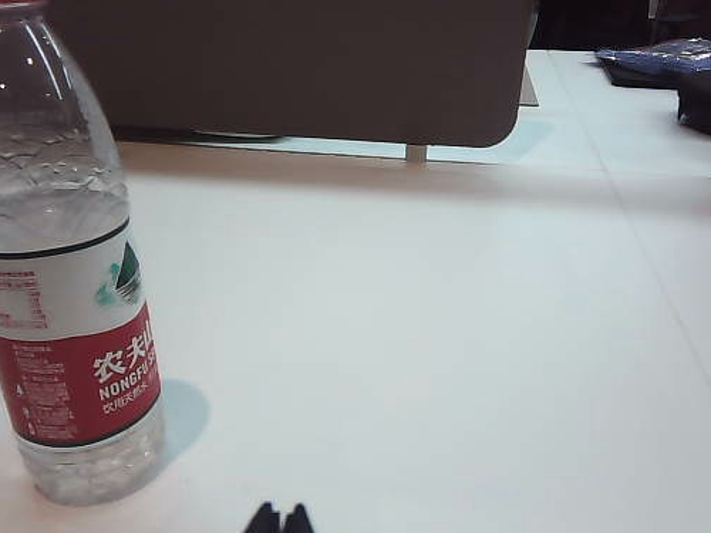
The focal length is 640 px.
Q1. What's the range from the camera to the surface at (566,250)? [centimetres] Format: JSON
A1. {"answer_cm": 53.2}

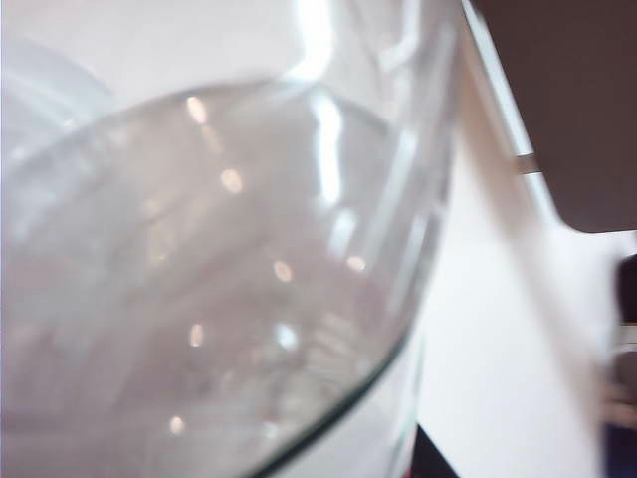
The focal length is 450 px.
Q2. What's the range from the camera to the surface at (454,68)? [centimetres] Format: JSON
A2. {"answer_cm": 45.6}

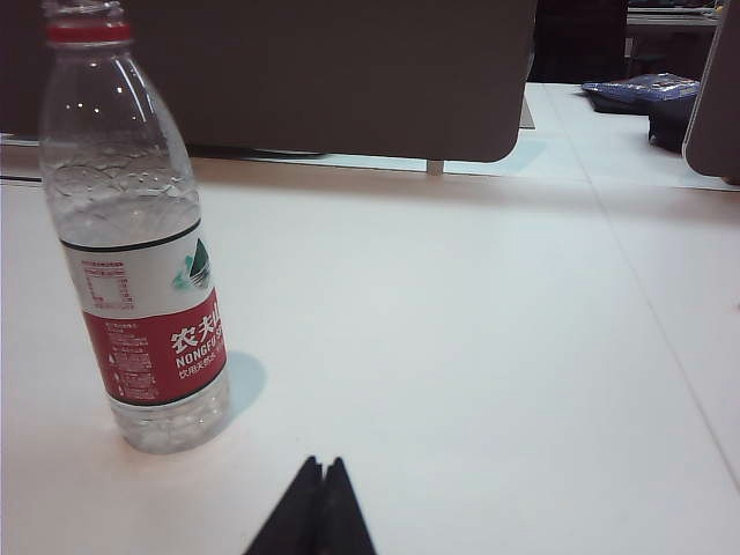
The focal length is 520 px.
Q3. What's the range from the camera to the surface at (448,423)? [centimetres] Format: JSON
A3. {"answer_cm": 31.7}

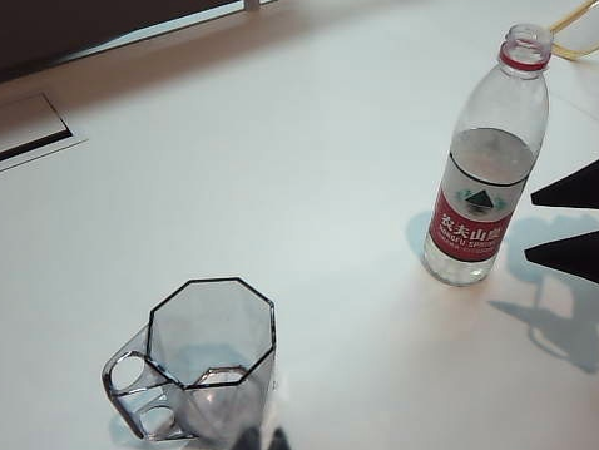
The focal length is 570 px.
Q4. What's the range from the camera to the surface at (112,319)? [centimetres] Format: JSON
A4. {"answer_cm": 47.5}

